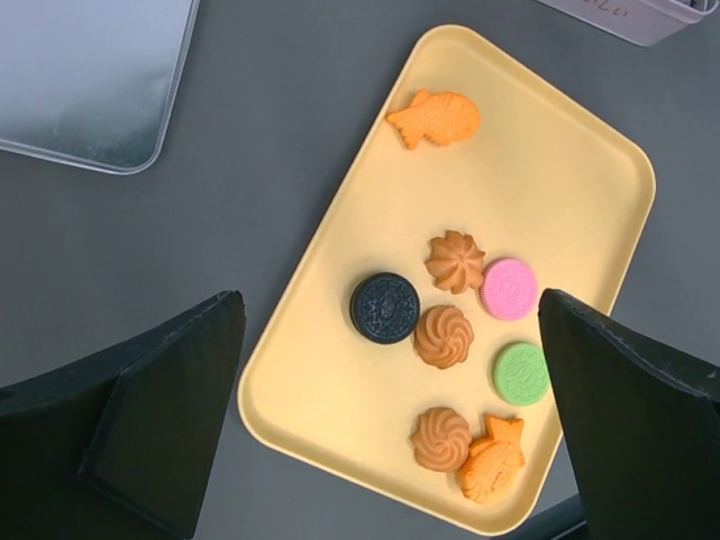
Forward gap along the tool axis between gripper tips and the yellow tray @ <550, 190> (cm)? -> 19.3 cm or so.
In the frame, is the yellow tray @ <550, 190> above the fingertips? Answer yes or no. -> Yes.
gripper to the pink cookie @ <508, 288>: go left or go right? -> Easy: right.
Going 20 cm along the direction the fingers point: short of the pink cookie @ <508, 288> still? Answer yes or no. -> No.
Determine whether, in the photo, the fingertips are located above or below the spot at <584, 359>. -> In the photo, the fingertips are above the spot at <584, 359>.
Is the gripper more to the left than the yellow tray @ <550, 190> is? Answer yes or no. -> Yes.
